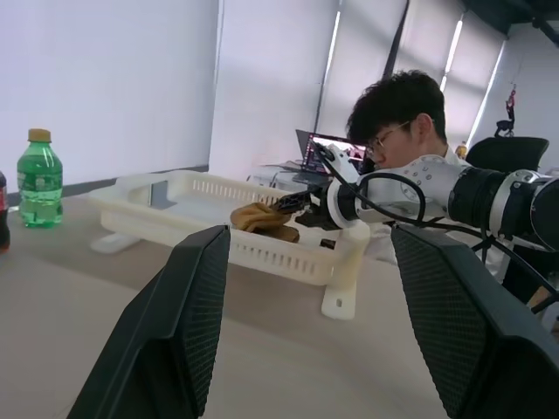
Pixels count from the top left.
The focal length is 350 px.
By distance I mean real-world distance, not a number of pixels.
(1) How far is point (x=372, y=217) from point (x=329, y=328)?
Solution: About 0.142 m
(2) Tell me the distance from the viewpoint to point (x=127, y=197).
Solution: About 0.496 m
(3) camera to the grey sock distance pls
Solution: This photo doesn't show any grey sock.
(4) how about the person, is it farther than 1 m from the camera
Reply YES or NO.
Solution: NO
